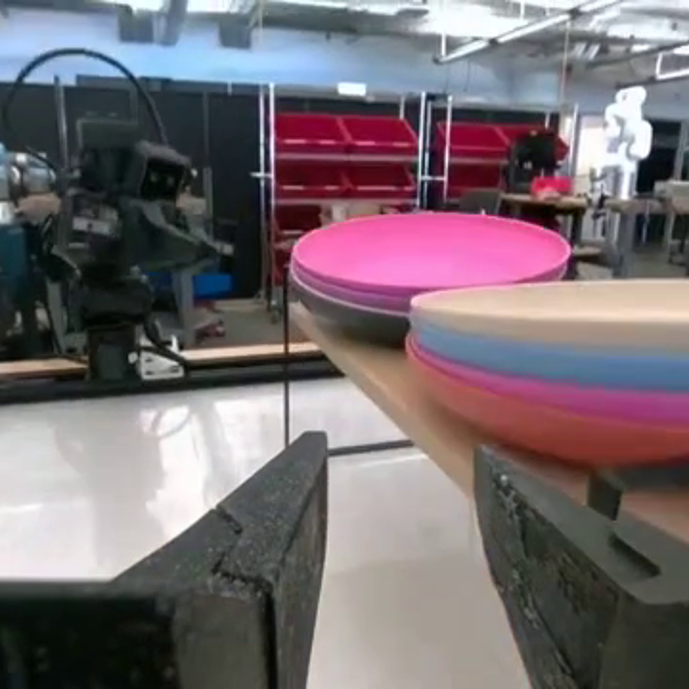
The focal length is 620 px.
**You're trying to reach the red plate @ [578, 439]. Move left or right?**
right

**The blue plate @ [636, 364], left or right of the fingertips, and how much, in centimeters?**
8.4 to the right

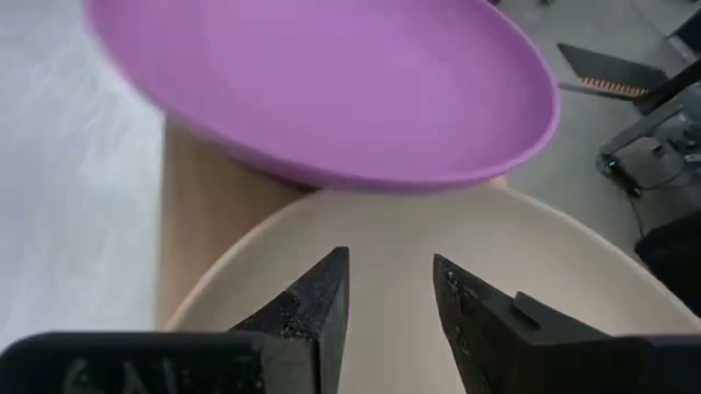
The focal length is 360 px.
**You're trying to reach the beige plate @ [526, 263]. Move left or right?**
right

